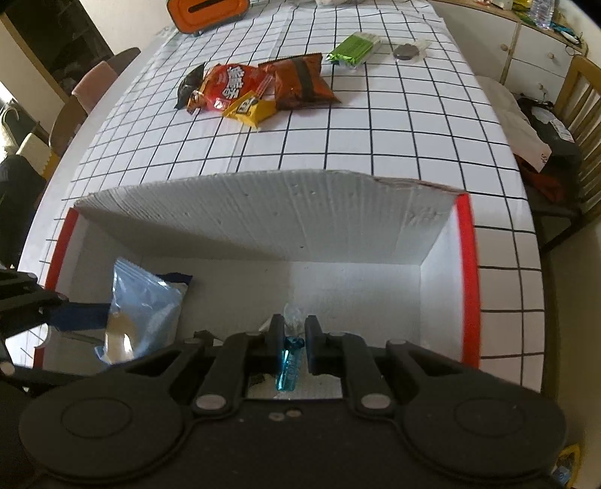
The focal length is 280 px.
camera proximity the box near (468, 278) vs the green packet near (355, 49)	the box
the orange-brown bag near (300, 81) depth estimate	27.9 cm
depth reading for the red bag near (229, 88)	31.9 cm
camera-nearest of the small black packet near (189, 85) and the checked tablecloth near (375, 124)	the checked tablecloth
the yellow packet near (249, 109) compared to point (419, 176), nearer	point (419, 176)
